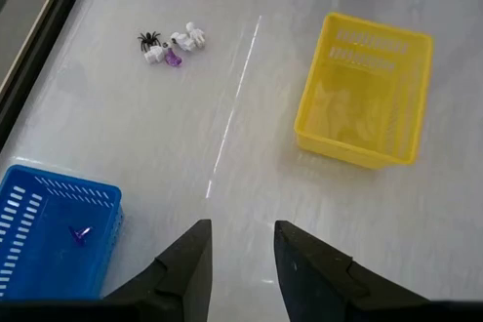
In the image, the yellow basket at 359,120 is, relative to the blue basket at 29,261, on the right.
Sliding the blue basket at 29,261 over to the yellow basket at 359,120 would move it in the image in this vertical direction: up.
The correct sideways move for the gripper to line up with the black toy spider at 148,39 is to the left.
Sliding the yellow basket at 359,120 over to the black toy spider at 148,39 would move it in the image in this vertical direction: up.
